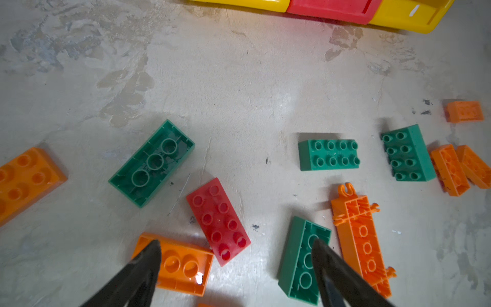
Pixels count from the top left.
Can you tell me whether moving the gripper 10 centimeters forward would bring its fingertips beyond the red brick at (217,220)?
[A] Yes
[B] No
-> A
To place the orange brick at (186,265) at the green brick at (300,265), which direction across the image would it travel, left or right?
[A] left
[B] right
-> B
To place the green brick at (300,265) at the red brick at (217,220), which direction across the image would it travel, left or right?
[A] right
[B] left
-> B
